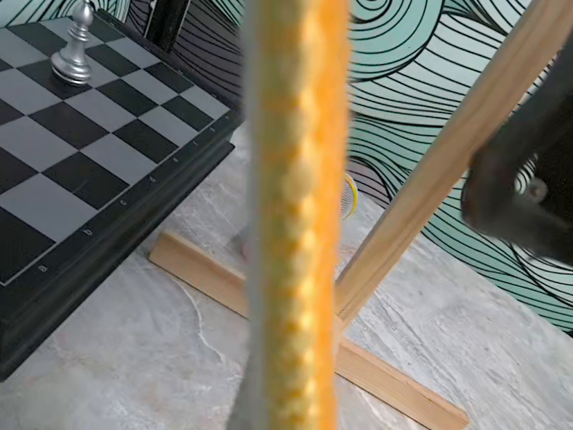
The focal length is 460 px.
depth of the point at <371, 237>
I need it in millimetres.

305

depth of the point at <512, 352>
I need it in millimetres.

518

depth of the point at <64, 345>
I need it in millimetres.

252

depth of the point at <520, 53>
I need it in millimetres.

252

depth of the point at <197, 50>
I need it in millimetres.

662

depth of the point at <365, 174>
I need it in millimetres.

685

